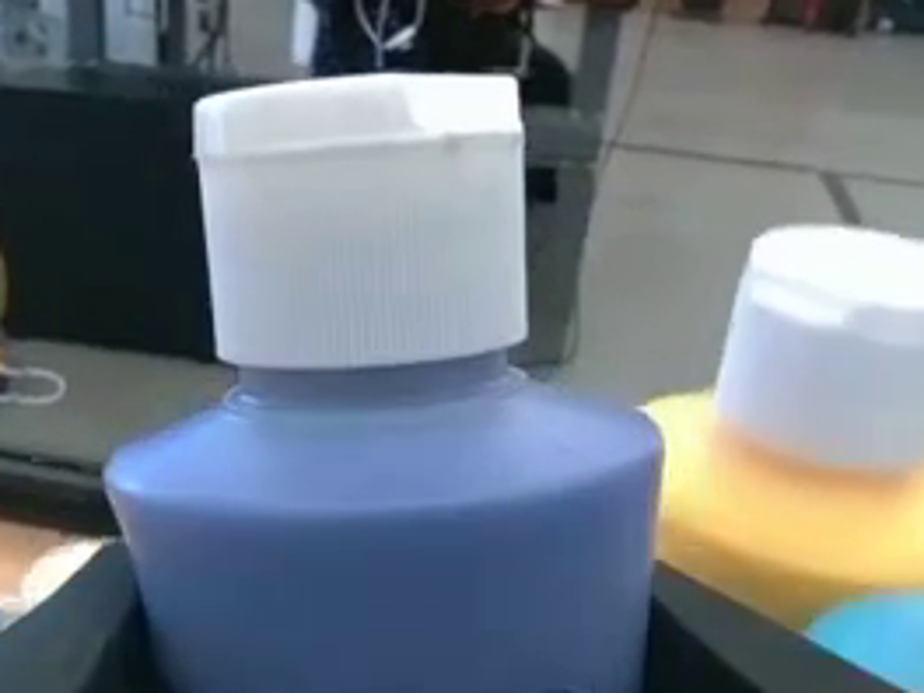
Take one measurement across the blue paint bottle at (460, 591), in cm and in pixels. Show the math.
Real size ≈ 4.1 cm
Opposite edges: (141, 591), (649, 591)
Apparent size = 649 − 141 = 508 px
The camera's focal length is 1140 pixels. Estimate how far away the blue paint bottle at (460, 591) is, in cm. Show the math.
Distance = focal length × real size ÷ apparent size = 1140 × 4.1 ÷ 508 = 9.2 cm
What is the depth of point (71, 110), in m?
2.267
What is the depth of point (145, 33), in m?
2.737
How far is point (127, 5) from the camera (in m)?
2.732
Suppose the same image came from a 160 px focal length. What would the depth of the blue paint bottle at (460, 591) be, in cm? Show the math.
Distance = focal length × real size ÷ apparent size = 160 × 4.1 ÷ 508 = 1.3 cm
